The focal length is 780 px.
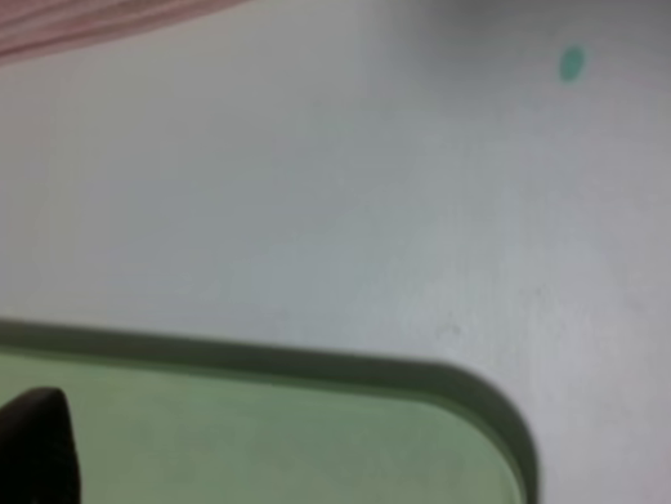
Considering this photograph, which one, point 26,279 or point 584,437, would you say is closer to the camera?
point 584,437

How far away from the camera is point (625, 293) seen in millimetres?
228

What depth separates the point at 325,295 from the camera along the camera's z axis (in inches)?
10.37

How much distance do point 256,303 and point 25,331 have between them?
0.10 m

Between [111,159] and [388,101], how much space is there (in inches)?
4.09

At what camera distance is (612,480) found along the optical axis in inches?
9.67

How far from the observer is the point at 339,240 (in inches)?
10.07

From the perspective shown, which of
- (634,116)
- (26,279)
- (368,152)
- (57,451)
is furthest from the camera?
(26,279)

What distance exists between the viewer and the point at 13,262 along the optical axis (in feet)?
1.00

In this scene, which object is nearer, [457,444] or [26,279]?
[457,444]

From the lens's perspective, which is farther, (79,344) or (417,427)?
(79,344)

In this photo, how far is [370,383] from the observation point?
26.5 cm

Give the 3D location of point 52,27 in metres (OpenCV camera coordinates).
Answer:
(-0.095, -0.075, 0.268)

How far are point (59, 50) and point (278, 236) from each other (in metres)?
0.10

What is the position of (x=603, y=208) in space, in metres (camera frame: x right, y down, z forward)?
(0.077, -0.013, 0.223)

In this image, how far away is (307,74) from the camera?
0.24 metres

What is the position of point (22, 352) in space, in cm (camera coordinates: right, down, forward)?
(-12.4, 4.0, 31.7)

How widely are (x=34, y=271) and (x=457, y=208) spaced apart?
0.548 ft

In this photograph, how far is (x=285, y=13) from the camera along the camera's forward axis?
0.24 meters

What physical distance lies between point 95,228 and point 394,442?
132 millimetres

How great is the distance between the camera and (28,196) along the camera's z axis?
0.968 ft

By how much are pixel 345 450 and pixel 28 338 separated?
137 mm

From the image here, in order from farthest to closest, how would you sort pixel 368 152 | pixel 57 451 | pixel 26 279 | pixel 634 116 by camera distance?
pixel 26 279 → pixel 368 152 → pixel 634 116 → pixel 57 451
